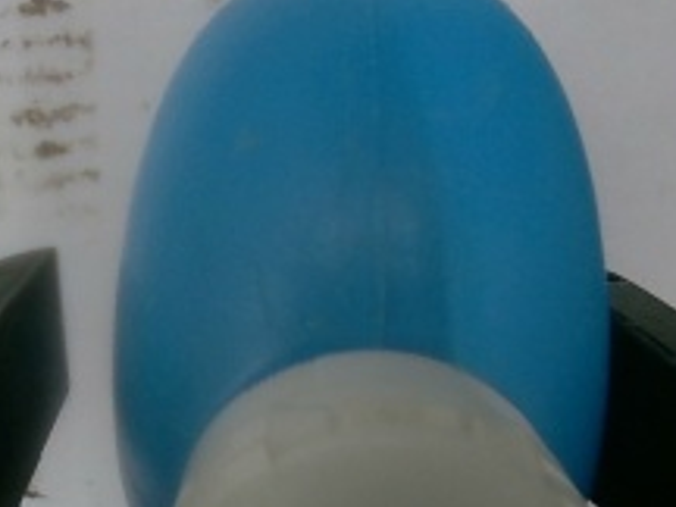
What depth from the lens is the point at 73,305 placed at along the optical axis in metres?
0.23

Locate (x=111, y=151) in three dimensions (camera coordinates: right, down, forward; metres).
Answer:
(-0.076, -0.034, 0.219)

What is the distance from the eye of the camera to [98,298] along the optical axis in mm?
231

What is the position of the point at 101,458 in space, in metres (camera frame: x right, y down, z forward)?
(-0.091, 0.079, 0.248)

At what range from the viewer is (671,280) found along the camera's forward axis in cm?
24.5

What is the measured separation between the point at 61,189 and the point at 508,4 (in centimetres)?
15.4

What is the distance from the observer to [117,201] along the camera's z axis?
223 millimetres

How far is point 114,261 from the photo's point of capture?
9.00 inches

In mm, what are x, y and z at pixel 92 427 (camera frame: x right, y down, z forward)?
(-93, 66, 244)

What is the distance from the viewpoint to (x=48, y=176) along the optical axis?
0.22 metres

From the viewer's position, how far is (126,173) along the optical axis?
221mm

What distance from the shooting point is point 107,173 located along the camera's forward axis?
0.723 ft

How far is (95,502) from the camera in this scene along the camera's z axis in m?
0.25
